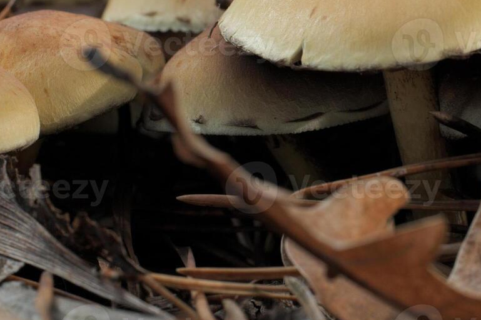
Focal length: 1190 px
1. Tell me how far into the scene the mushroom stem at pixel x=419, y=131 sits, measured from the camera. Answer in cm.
16.6
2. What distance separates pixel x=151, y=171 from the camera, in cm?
18.7
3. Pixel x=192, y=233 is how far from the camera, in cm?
17.7
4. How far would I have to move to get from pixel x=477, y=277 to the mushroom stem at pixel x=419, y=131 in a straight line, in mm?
38
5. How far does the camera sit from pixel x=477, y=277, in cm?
13.1
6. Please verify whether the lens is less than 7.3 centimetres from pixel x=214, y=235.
No.
